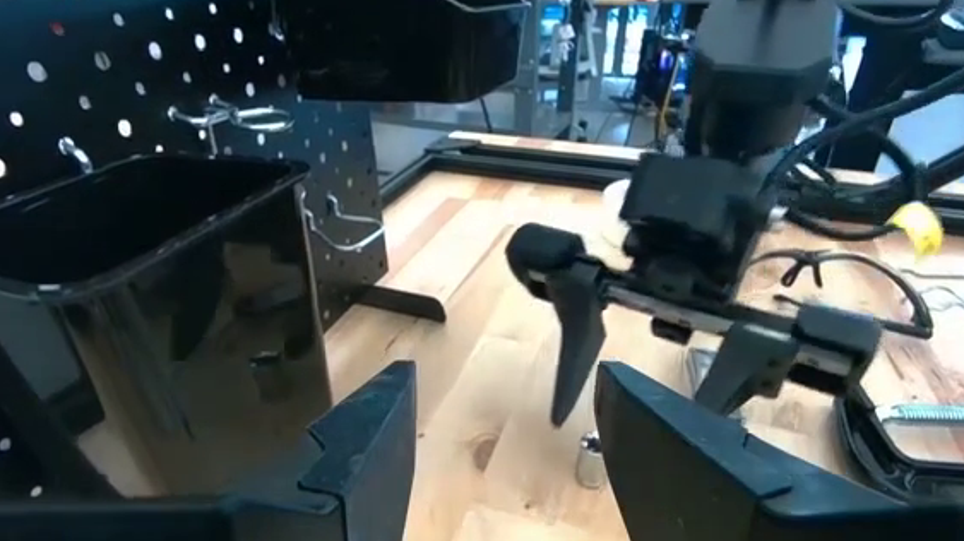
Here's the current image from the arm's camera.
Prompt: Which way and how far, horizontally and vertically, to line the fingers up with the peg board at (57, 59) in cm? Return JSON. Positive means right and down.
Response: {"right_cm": -15.5, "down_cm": -6.8}

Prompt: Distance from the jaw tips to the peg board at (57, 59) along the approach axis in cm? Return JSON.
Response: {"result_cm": 11.4}

